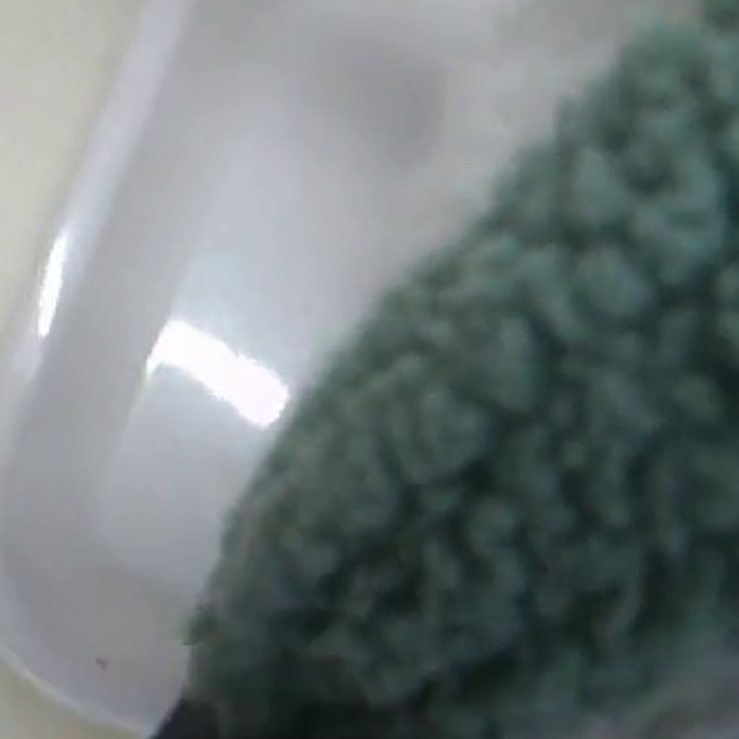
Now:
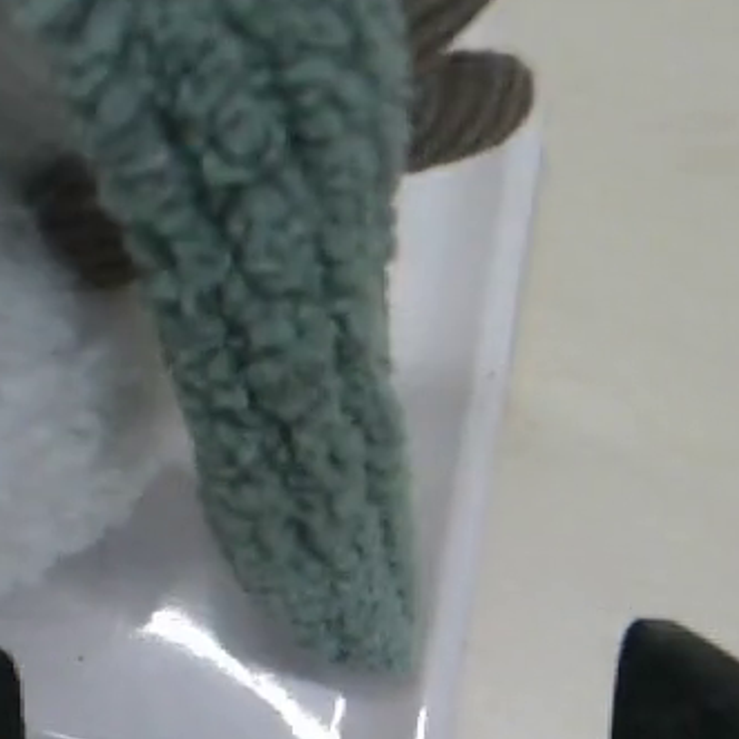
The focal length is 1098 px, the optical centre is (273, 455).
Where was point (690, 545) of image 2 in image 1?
out of view
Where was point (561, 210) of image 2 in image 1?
out of view
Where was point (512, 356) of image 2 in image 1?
out of view
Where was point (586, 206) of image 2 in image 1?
out of view
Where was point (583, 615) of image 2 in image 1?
out of view
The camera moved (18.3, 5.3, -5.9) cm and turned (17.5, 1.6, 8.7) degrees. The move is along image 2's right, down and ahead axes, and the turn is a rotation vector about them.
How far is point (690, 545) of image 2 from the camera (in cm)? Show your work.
Same point in image 1: out of view, so can't triangulate
Estimated depth ≈ 23.7 cm
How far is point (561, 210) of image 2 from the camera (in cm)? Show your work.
Same point in image 1: out of view, so can't triangulate
Estimated depth ≈ 26.4 cm
